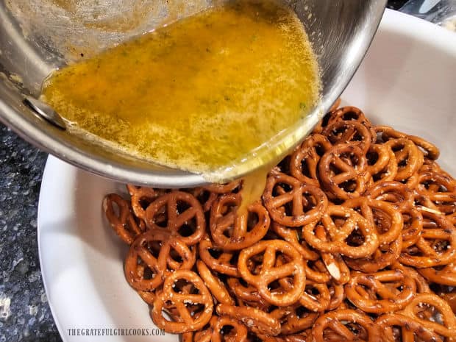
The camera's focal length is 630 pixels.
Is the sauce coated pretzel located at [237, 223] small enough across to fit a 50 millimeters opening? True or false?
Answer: True
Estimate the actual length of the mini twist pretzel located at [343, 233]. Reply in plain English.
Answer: It measures roughly 43 millimeters.
